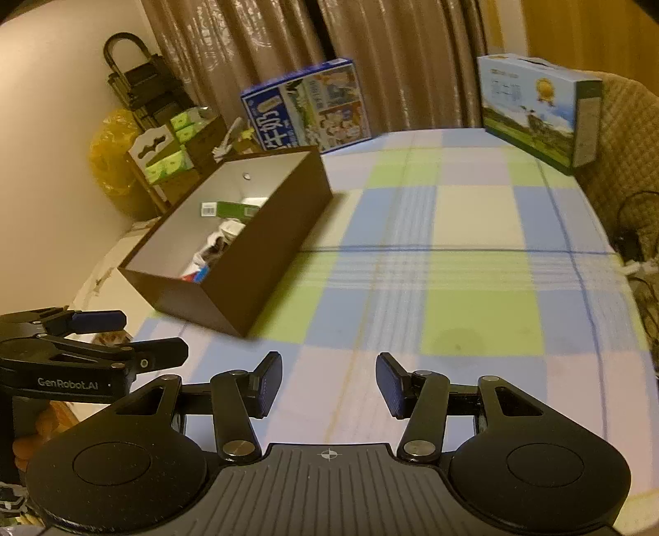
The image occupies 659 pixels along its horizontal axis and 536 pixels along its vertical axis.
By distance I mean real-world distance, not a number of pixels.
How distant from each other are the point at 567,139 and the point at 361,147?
484 millimetres

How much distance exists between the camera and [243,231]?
37.7 centimetres

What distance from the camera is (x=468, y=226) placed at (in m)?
0.435

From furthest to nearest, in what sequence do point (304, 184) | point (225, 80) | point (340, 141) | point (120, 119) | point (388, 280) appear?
point (225, 80) → point (120, 119) → point (340, 141) → point (304, 184) → point (388, 280)

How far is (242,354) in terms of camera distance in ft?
1.277

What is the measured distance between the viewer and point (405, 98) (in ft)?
4.424

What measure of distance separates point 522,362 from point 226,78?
6.547ft

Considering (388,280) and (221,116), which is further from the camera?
(221,116)

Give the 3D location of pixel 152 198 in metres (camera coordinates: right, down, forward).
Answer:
(-0.944, -0.454, 1.390)

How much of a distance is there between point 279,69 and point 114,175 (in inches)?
42.26

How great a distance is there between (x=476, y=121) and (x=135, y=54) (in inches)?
83.95

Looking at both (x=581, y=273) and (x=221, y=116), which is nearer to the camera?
(x=581, y=273)

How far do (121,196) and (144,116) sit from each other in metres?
0.518

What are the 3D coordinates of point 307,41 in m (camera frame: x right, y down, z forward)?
(-0.120, -1.227, 1.200)

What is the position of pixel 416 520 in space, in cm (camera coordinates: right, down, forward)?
(1.4, 3.8, 3.8)

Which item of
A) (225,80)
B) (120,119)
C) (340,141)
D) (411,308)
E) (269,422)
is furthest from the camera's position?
(225,80)

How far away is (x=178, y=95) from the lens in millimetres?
1612

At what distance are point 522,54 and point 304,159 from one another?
0.643 meters

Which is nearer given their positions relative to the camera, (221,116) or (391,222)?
(391,222)

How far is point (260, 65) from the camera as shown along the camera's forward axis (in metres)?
1.400

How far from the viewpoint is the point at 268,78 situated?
146.6cm

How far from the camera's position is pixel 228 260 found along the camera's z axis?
361mm

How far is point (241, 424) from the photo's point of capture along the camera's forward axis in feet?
0.214
